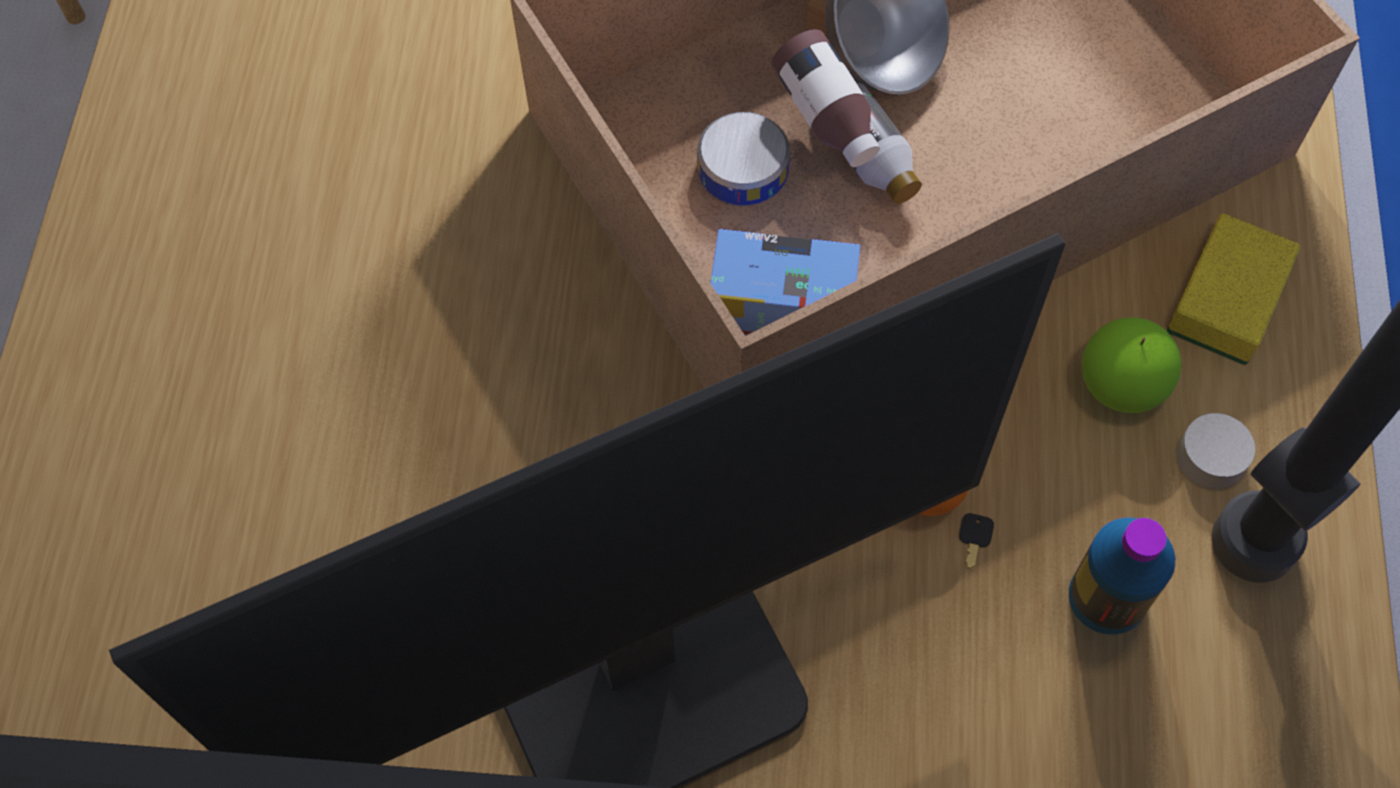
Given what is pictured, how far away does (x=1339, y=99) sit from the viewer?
2.315 meters

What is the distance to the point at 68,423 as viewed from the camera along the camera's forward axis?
141.9 centimetres

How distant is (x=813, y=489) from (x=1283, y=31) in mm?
689

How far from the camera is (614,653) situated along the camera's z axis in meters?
1.190

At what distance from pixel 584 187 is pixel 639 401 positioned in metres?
0.214

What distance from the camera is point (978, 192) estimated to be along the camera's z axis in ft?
4.964

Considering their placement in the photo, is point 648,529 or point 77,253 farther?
point 77,253

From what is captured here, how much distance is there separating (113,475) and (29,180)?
1.043 metres

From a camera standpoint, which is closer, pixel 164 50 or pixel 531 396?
pixel 531 396

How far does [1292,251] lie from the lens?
1.439 metres

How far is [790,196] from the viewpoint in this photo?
1.513 m

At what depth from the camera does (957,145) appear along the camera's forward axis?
1.537m

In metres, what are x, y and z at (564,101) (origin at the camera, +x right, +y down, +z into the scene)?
(-0.116, -0.251, 1.409)

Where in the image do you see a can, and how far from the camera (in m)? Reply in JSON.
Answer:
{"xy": [743, 158], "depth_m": 1.490}

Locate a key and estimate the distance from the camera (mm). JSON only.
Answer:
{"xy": [975, 534], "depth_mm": 1362}

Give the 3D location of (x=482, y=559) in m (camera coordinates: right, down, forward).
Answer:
(-0.124, 0.094, 0.936)

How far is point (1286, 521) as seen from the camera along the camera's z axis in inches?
49.74

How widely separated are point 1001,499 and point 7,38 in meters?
1.722

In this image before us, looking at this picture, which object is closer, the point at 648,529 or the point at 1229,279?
the point at 648,529
